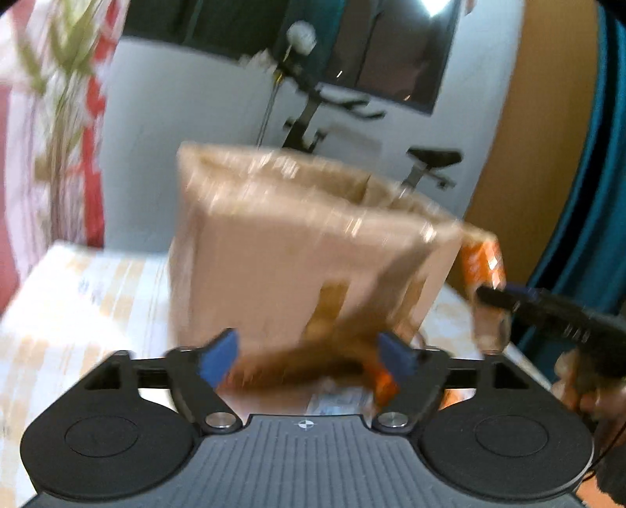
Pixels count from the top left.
Query: What's the camera's distance to the pink-brown wrapped snack seen at (313, 395)? A rough figure will do. Tell me briefly.
Result: Estimated at 30 cm.
Query: Given pixel (327, 220) and pixel (391, 116), return the one farther from the camera. Tell me briefly.
Result: pixel (391, 116)
Query: How far is pixel (540, 277) from me, looking through this camera? A rough figure will do. Tell me briefly.
Result: Estimated at 76 cm.
